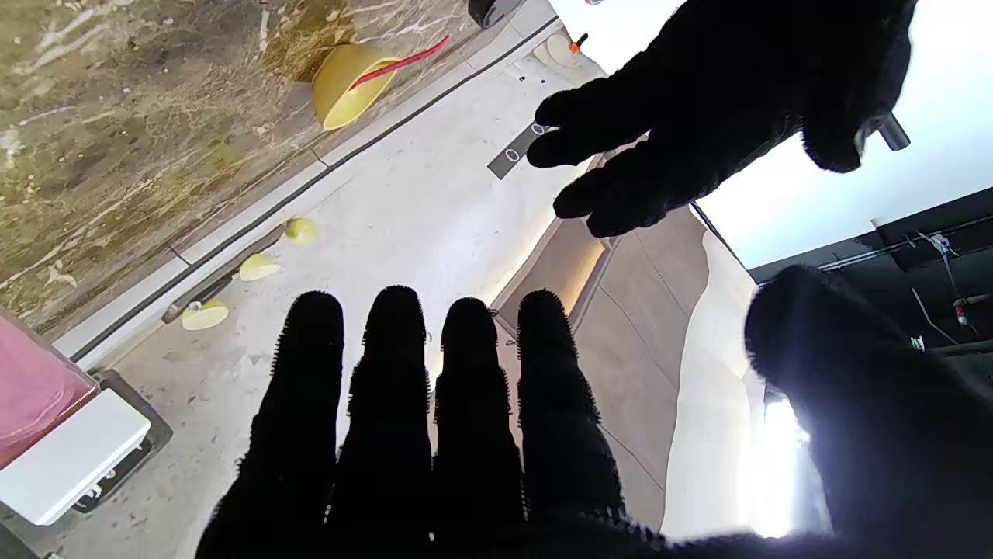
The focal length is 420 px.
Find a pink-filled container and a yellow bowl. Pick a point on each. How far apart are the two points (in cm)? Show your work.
Pink-filled container: pixel (46, 387), depth ≈ 20.5 cm
Yellow bowl: pixel (353, 60), depth ≈ 37.1 cm
Gap across the image ≈ 26.5 cm
Depth gap = 37.1 − 20.5 = 16.6 cm
Total distance = √(gap across the image² + depth gap²) = √(26.5² + 16.6²) = 31.3 cm
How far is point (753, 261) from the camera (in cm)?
155.6
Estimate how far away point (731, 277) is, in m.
1.166
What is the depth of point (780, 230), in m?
1.417
